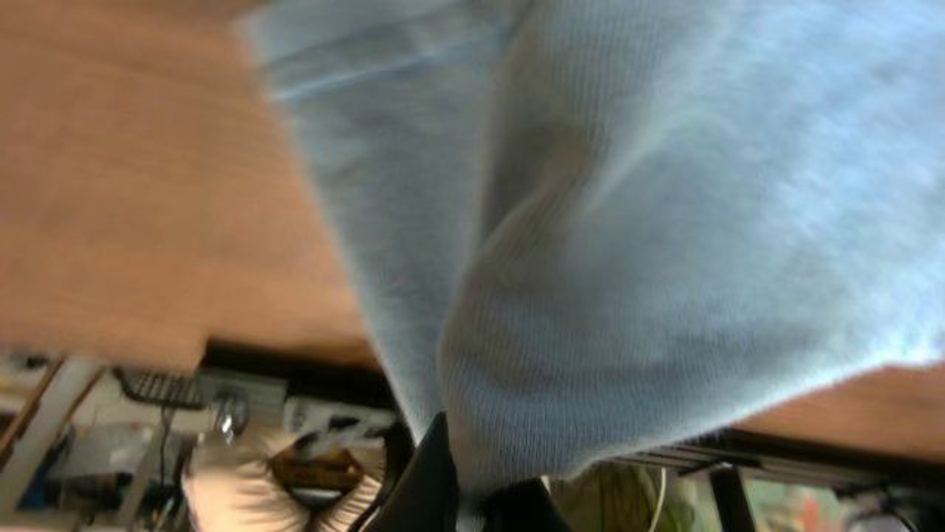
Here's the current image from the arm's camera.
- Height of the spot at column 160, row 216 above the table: 0 cm.
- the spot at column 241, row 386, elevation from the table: 2 cm.
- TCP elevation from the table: 10 cm.
